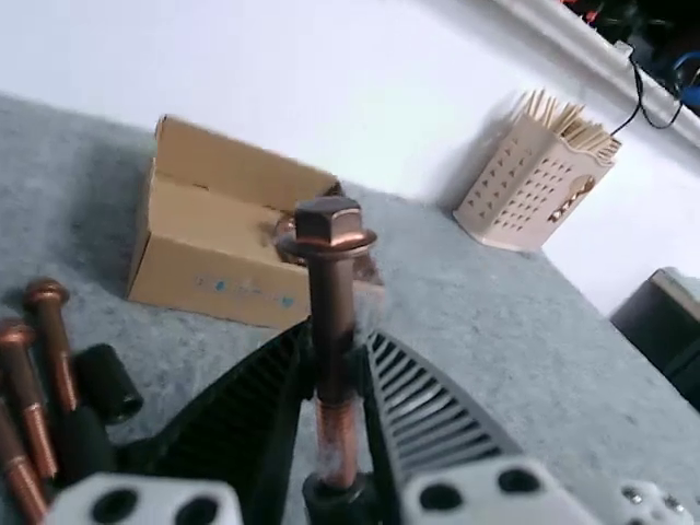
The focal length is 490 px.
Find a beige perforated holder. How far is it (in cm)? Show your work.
Location: (536, 181)
Endpoints: (494, 245), (564, 142)
Span in pixels = sqrt((564 - 494)^2 + (245 - 142)^2) = 125 px
Physical span ≈ 13.9 cm
Depth = focal length * physical span / span in pixels = 490 * 13.9 / 125 = 54.5 cm
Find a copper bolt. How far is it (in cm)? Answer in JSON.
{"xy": [15, 333], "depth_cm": 21.0}
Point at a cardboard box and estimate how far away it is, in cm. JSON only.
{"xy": [217, 191], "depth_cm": 40.3}
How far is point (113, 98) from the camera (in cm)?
40.7
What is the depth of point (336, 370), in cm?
11.3
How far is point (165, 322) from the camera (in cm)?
27.3
